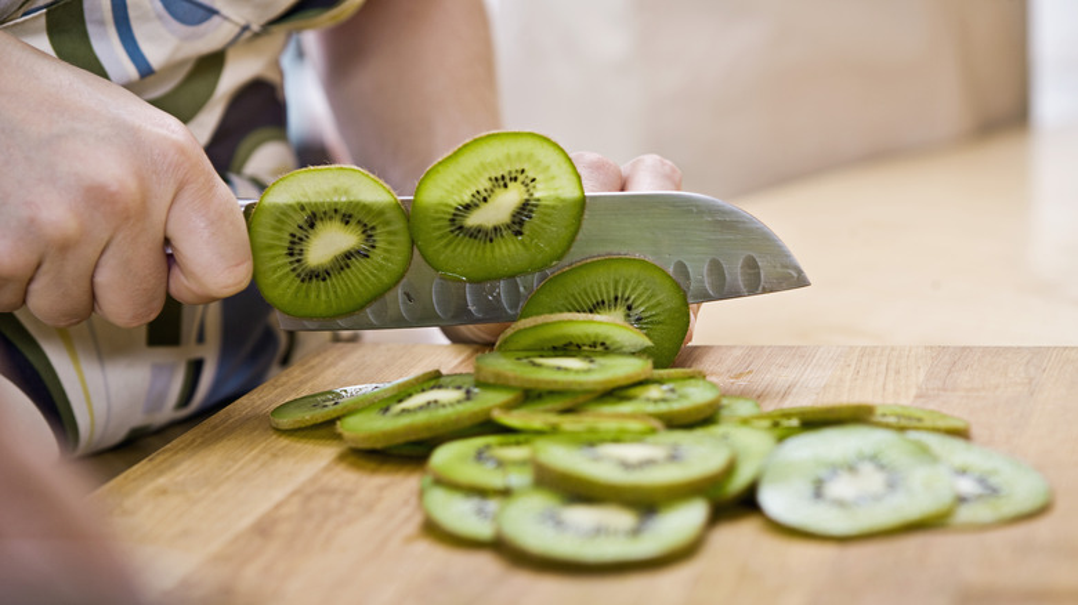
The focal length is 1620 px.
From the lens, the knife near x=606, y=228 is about 52.9 cm away.
